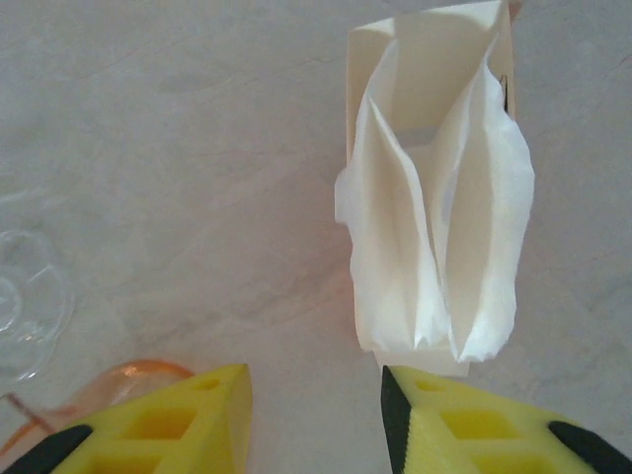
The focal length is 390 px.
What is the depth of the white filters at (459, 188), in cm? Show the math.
Physical size ≈ 6.0 cm
Endpoints: (335, 188), (533, 188)
Size in pixels = 533 - 335 = 198 px
Depth = focal length · physical size / size in pixels = 390 · 6.0 / 198 = 11.8 cm
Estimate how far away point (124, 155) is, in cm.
25.0
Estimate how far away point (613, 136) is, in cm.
21.1
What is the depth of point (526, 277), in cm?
20.8
